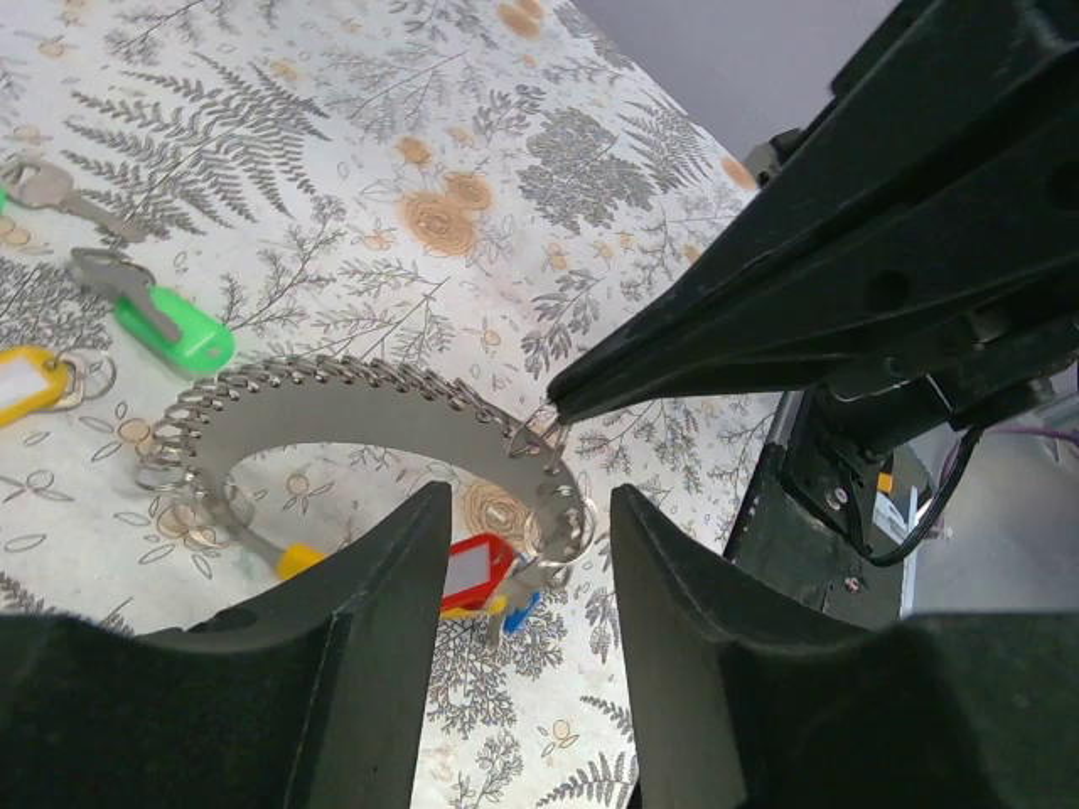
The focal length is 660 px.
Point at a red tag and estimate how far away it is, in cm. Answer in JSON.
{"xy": [481, 560], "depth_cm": 19.5}
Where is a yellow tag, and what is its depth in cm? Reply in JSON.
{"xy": [31, 388], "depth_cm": 21.2}
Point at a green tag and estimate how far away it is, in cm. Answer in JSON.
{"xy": [204, 349], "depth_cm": 24.5}
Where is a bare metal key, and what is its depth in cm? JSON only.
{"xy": [31, 181], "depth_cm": 25.0}
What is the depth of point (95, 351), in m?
0.234
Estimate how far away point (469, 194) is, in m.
0.389
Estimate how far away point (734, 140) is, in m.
0.657
